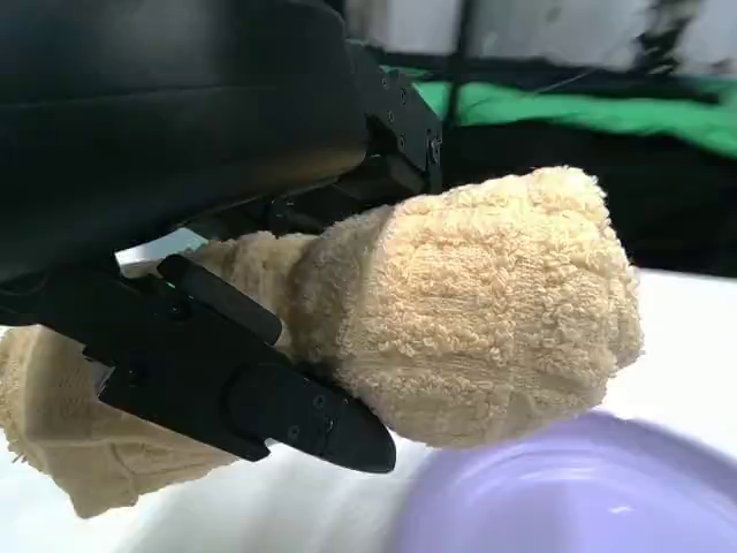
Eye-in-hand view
Please verify whether the lens is less than 91 cm from the spot at pixel (678, 309). Return a boolean.
=> True
between the spot at pixel (669, 523) and the spot at pixel (667, 227) which is further from camera
=> The spot at pixel (667, 227).
farther from camera: the spot at pixel (701, 500) than the spot at pixel (529, 407)? Return a boolean.
=> True
